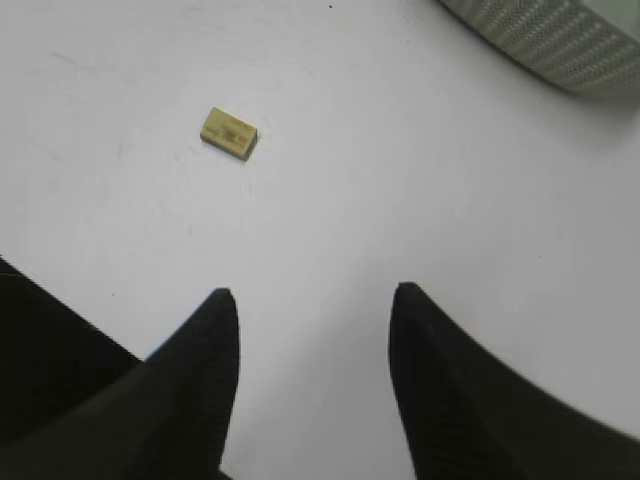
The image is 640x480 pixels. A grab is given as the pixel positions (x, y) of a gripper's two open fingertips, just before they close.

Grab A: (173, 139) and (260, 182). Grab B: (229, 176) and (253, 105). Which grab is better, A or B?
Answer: B

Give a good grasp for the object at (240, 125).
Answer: [[214, 164], [245, 108]]

